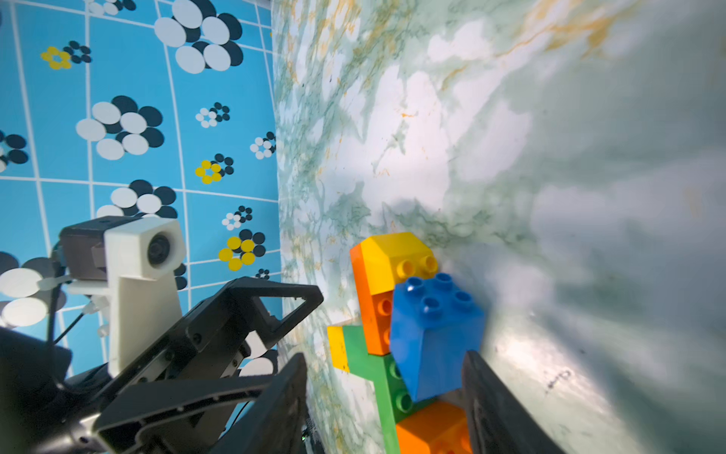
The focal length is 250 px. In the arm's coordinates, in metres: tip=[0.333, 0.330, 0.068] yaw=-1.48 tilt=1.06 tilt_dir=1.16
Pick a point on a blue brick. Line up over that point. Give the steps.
Blue brick: pixel (437, 319)
Going straight down, the gripper lands at: (415, 353)
Gap right in the picture ≈ 0.005 m
Gap up in the picture ≈ 0.014 m
Picture right, in the arm's axes = (cos(yaw), sin(yaw)) = (cos(-1.48), sin(-1.48)) = (0.091, -0.996)
Picture up, in the arm's axes = (-sin(yaw), cos(yaw)) = (0.996, 0.091)
Move = gap right * picture right + gap up * picture up = 0.005 * (0.091, -0.996) + 0.014 * (0.996, 0.091) = (0.014, -0.004) m
New position = tip + move = (0.333, 0.330) + (0.014, -0.004) = (0.347, 0.326) m
Length of the move = sqrt(0.014^2 + (-0.004)^2) = 0.015 m
Lined up before moving (within 0.02 m)? 0.015 < 0.02, so yes
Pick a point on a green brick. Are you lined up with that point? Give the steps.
Green brick: pixel (374, 367)
Going straight down, the gripper lands at: (415, 353)
Gap right in the picture ≈ -0.044 m
Gap up in the picture ≈ -0.030 m
Picture right, in the arm's axes = (cos(yaw), sin(yaw)) = (cos(-1.48), sin(-1.48)) = (0.091, -0.996)
Picture up, in the arm's axes = (-sin(yaw), cos(yaw)) = (0.996, 0.091)
Move = gap right * picture right + gap up * picture up = -0.044 * (0.091, -0.996) + (-0.030) * (0.996, 0.091) = (-0.034, 0.041) m
New position = tip + move = (0.333, 0.330) + (-0.034, 0.041) = (0.299, 0.371) m
Length of the move = sqrt((-0.034)^2 + 0.041^2) = 0.053 m
Lined up (within 0.02 m)? 0.053 >= 0.02, so no
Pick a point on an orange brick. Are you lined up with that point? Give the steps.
Orange brick: pixel (376, 306)
Going straight down, the gripper lands at: (415, 353)
Gap right in the picture ≈ -0.043 m
Gap up in the picture ≈ 0.004 m
Picture right, in the arm's axes = (cos(yaw), sin(yaw)) = (cos(-1.48), sin(-1.48)) = (0.091, -0.996)
Picture up, in the arm's axes = (-sin(yaw), cos(yaw)) = (0.996, 0.091)
Move = gap right * picture right + gap up * picture up = -0.043 * (0.091, -0.996) + 0.004 * (0.996, 0.091) = (0.000, 0.043) m
New position = tip + move = (0.333, 0.330) + (0.000, 0.043) = (0.333, 0.373) m
Length of the move = sqrt(0.000^2 + 0.043^2) = 0.043 m
Lined up (within 0.02 m)? 0.043 >= 0.02, so no
